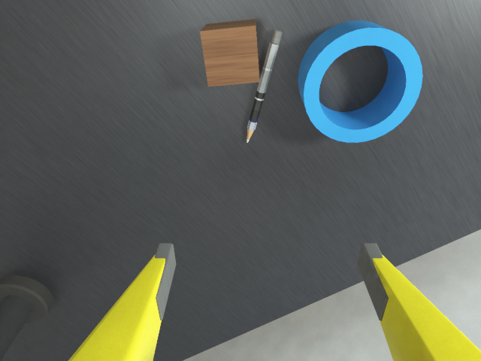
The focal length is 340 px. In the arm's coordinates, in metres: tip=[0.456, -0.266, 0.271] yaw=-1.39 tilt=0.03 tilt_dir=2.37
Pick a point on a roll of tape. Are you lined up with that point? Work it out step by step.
Roll of tape: at (387, 100)
Spot straight below the gripper: (260, 107)
Gap right in the image ~ 0.124 m
Gap up in the image ~ 0.014 m
Image right, in the arm's axes = (cos(yaw), sin(yaw)) = (cos(-1.39), sin(-1.39)) = (0.180, -0.984)
Image up, in the arm's axes = (-sin(yaw), cos(yaw)) = (0.984, 0.180)
Move = gap right * image right + gap up * image up = 0.124 * (0.180, -0.984) + 0.014 * (0.984, 0.180) = (0.036, -0.119) m
Goal = tip + move = (0.456, -0.266) + (0.036, -0.119) = (0.492, -0.385) m
Length of the move = sqrt(0.036**2 + (-0.119)**2) = 0.124 m
Lined up (within 0.02 m)? 0.124 >= 0.02, so no
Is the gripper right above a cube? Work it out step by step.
Cube: at (231, 53)
Spot straight below the gripper: (260, 107)
Gap right in the image ~ -0.027 m
Gap up in the image ~ 0.063 m
Image right, in the arm's axes = (cos(yaw), sin(yaw)) = (cos(-1.39), sin(-1.39)) = (0.180, -0.984)
Image up, in the arm's axes = (-sin(yaw), cos(yaw)) = (0.984, 0.180)
Move = gap right * image right + gap up * image up = -0.027 * (0.180, -0.984) + 0.063 * (0.984, 0.180) = (0.057, 0.038) m
Goal = tip + move = (0.456, -0.266) + (0.057, 0.038) = (0.513, -0.228) m
Length of the move = sqrt(0.057**2 + 0.038**2) = 0.069 m
Lined up (within 0.02 m)? 0.069 >= 0.02, so no
